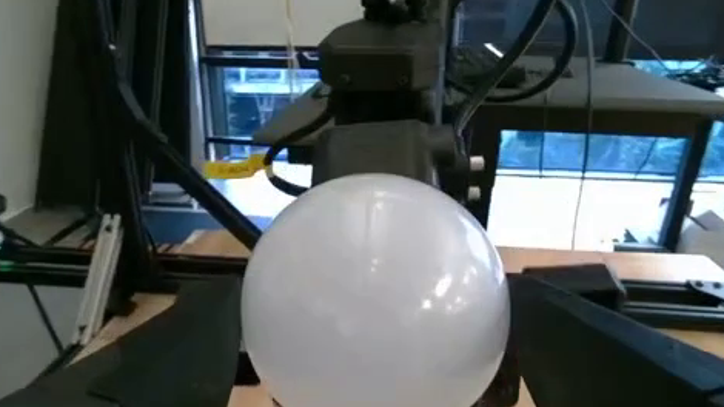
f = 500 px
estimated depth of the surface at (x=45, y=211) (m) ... 2.66
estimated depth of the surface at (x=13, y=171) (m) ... 2.50
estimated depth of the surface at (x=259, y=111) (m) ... 2.99
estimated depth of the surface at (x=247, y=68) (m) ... 2.89
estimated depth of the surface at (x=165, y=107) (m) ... 2.80
